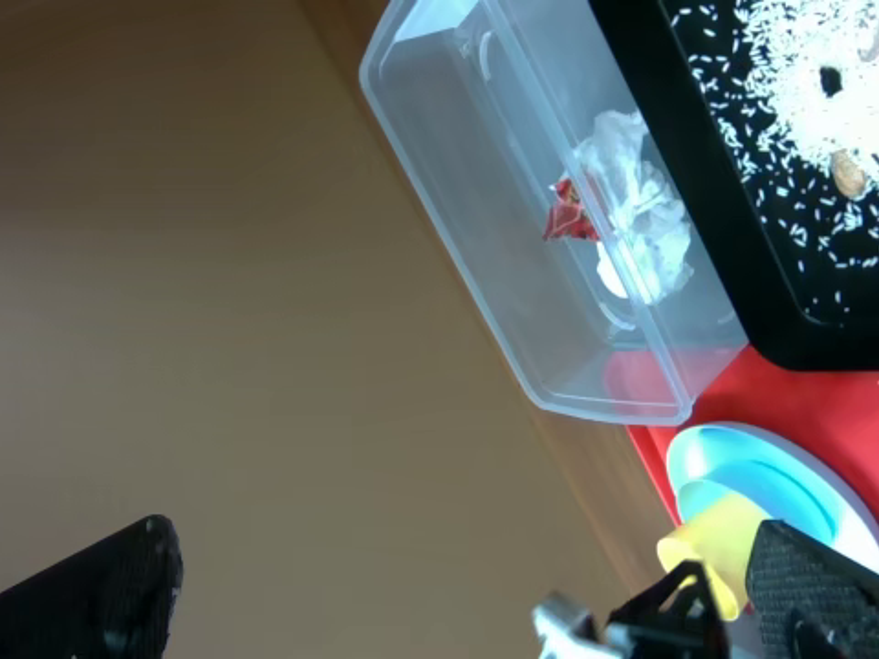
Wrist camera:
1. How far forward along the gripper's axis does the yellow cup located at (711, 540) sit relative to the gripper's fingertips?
26.5 cm.
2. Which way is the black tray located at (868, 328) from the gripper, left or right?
Right.
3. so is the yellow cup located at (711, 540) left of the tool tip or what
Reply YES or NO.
NO.
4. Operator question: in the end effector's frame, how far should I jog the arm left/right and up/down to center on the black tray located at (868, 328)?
Right 23.3 cm, down 7.1 cm.
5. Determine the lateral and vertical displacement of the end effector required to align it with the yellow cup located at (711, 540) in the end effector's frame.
Right 18.4 cm, down 25.7 cm.
